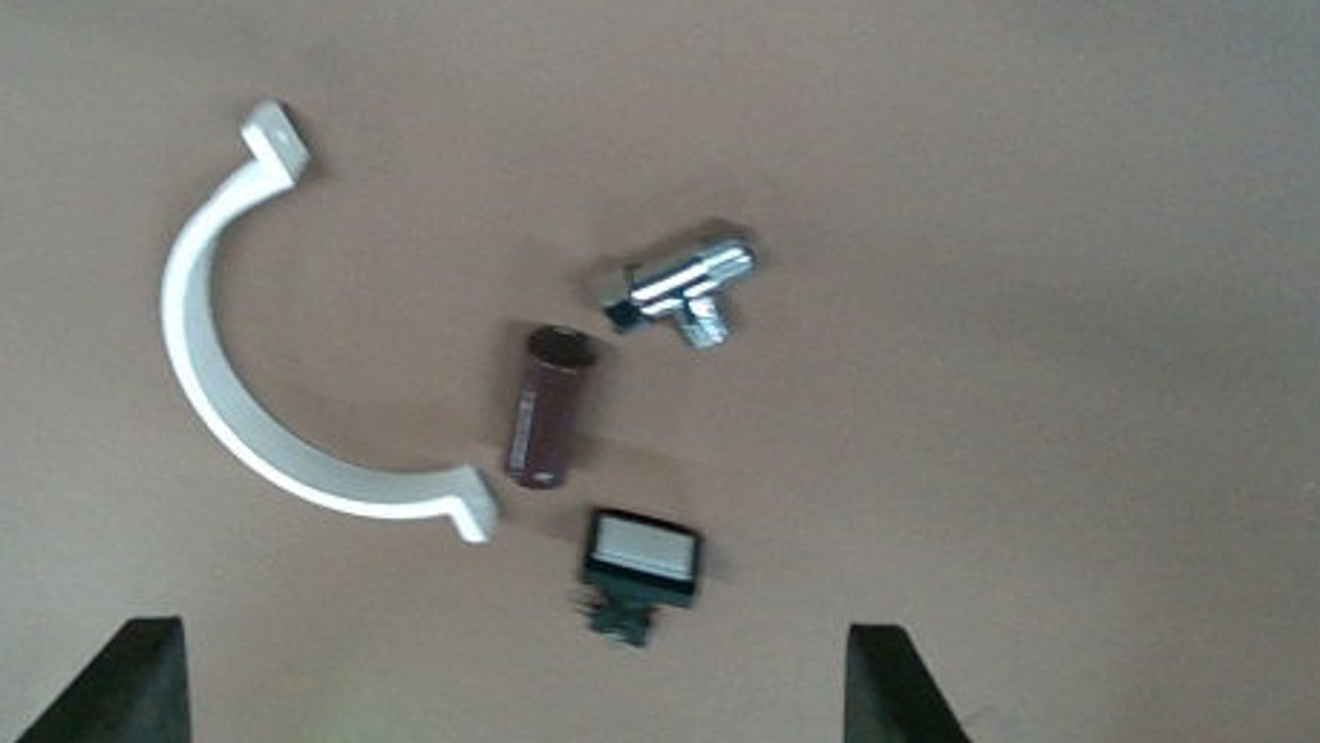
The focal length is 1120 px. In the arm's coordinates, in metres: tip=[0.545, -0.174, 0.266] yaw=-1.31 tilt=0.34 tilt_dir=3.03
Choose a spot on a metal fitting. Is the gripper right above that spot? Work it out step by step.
Metal fitting: pixel (684, 283)
Going straight down, the gripper lands at: (647, 141)
Offset right in the image ~ 0.015 m
Offset up in the image ~ -0.049 m
Image right, in the arm's axes = (cos(yaw), sin(yaw)) = (cos(-1.31), sin(-1.31)) = (0.258, -0.966)
Image up, in the arm's axes = (-sin(yaw), cos(yaw)) = (0.966, 0.258)
Move = offset right * image right + offset up * image up = 0.015 * (0.258, -0.966) + (-0.049) * (0.966, 0.258) = (-0.043, -0.027) m
Target = tip + move = (0.545, -0.174) + (-0.043, -0.027) = (0.502, -0.201) m
Distance to move = sqrt((-0.043)**2 + (-0.027)**2) = 0.051 m
Lined up (within 0.02 m)? 0.051 >= 0.02, so no
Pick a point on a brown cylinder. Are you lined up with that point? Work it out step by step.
Brown cylinder: pixel (546, 404)
Going straight down, the gripper lands at: (647, 141)
Offset right in the image ~ -0.038 m
Offset up in the image ~ -0.101 m
Image right, in the arm's axes = (cos(yaw), sin(yaw)) = (cos(-1.31), sin(-1.31)) = (0.258, -0.966)
Image up, in the arm's axes = (-sin(yaw), cos(yaw)) = (0.966, 0.258)
Move = offset right * image right + offset up * image up = -0.038 * (0.258, -0.966) + (-0.101) * (0.966, 0.258) = (-0.107, 0.011) m
Target = tip + move = (0.545, -0.174) + (-0.107, 0.011) = (0.438, -0.163) m
Distance to move = sqrt((-0.107)**2 + 0.011**2) = 0.108 m
Lined up (within 0.02 m)? 0.108 >= 0.02, so no
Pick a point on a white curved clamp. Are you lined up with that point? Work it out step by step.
White curved clamp: pixel (217, 390)
Going straight down, the gripper lands at: (647, 141)
Offset right in the image ~ -0.180 m
Offset up in the image ~ -0.109 m
Image right, in the arm's axes = (cos(yaw), sin(yaw)) = (cos(-1.31), sin(-1.31)) = (0.258, -0.966)
Image up, in the arm's axes = (-sin(yaw), cos(yaw)) = (0.966, 0.258)
Move = offset right * image right + offset up * image up = -0.180 * (0.258, -0.966) + (-0.109) * (0.966, 0.258) = (-0.152, 0.146) m
Target = tip + move = (0.545, -0.174) + (-0.152, 0.146) = (0.393, -0.028) m
Distance to move = sqrt((-0.152)**2 + 0.146**2) = 0.211 m
Lined up (within 0.02 m)? 0.211 >= 0.02, so no
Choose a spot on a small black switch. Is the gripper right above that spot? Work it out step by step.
Small black switch: pixel (635, 565)
Going straight down, the gripper lands at: (647, 141)
Offset right in the image ~ -0.004 m
Offset up in the image ~ -0.176 m
Image right, in the arm's axes = (cos(yaw), sin(yaw)) = (cos(-1.31), sin(-1.31)) = (0.258, -0.966)
Image up, in the arm's axes = (-sin(yaw), cos(yaw)) = (0.966, 0.258)
Move = offset right * image right + offset up * image up = -0.004 * (0.258, -0.966) + (-0.176) * (0.966, 0.258) = (-0.171, -0.042) m
Target = tip + move = (0.545, -0.174) + (-0.171, -0.042) = (0.374, -0.216) m
Distance to move = sqrt((-0.171)**2 + (-0.042)**2) = 0.176 m
Lined up (within 0.02 m)? 0.176 >= 0.02, so no
